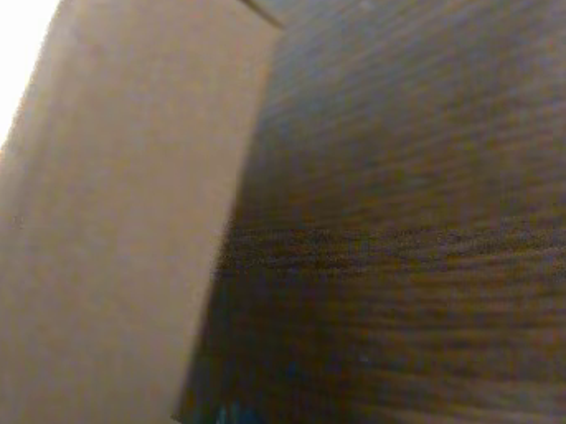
what is distance of the surface at [377, 139] to the camera
A rough figure will do.
Depth: 14cm.
For this image, is the camera closer to the surface at [358, 259] or not, when compared with the surface at [226, 47]?
nope
Is the surface at [225, 418] less than 5cm away from where the picture was taken?
nope
What's the camera's distance to the surface at [40, 363]? A rough figure will do.
About 8cm.
If I'm looking through this camera, how far away is the surface at [523, 66]? A rough figure will do.
Somewhere near 11cm.
Please tell me the depth of the surface at [203, 175] as seen from the camera. A rough figure will do.
Approximately 10cm.
